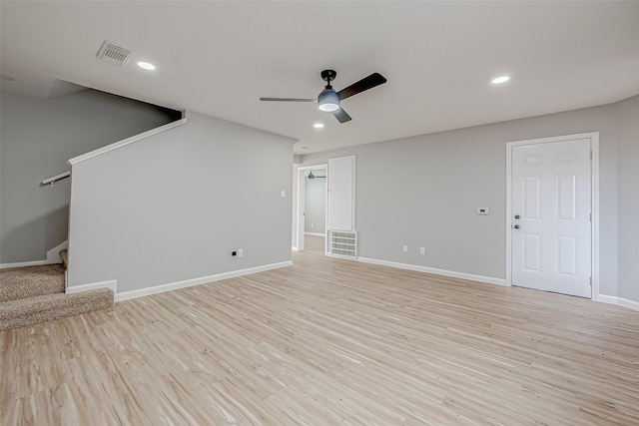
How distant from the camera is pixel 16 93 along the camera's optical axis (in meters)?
3.39

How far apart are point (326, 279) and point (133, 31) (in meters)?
3.80

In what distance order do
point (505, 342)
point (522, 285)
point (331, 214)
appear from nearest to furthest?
point (505, 342)
point (522, 285)
point (331, 214)

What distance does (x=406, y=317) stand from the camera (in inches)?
114

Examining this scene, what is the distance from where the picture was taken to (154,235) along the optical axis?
3.61m

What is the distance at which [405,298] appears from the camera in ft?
11.5

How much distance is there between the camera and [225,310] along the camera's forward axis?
304cm

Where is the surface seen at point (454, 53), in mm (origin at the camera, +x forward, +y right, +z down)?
(2352, 1211, -1430)

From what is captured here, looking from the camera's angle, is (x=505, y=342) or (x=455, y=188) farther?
(x=455, y=188)

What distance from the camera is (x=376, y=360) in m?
2.07

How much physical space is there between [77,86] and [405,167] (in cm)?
537

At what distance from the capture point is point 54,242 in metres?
3.76

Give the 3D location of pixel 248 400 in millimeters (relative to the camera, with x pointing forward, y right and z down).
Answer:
(1635, -444, 1168)

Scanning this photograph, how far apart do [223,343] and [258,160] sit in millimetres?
3311

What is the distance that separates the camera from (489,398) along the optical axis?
1.67 meters

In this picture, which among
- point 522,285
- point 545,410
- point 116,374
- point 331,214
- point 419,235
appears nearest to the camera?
point 545,410

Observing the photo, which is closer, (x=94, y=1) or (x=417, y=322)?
(x=94, y=1)

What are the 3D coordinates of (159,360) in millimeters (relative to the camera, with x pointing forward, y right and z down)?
(2039, -1244, 1147)

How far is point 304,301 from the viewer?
11.0 ft

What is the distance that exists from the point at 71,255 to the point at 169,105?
226cm

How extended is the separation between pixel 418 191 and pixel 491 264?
5.73 feet

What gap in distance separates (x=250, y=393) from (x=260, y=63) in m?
2.75

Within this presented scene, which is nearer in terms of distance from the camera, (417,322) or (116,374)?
(116,374)
